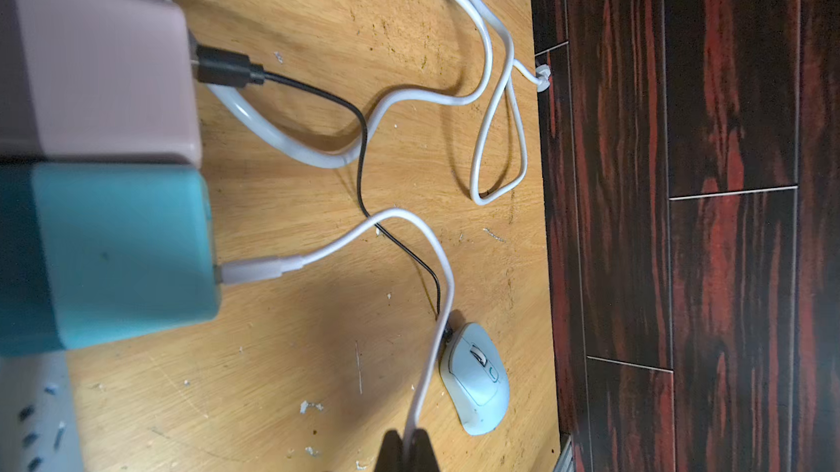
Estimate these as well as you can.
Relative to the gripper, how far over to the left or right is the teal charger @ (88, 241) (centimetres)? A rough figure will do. 7 centimetres left
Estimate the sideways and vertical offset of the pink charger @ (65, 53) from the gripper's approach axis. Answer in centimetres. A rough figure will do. 8 centimetres left and 9 centimetres up
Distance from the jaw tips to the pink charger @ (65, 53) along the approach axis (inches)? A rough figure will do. 1 inch
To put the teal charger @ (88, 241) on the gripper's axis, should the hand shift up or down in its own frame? up
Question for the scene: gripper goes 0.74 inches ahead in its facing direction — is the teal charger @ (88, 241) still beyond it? no
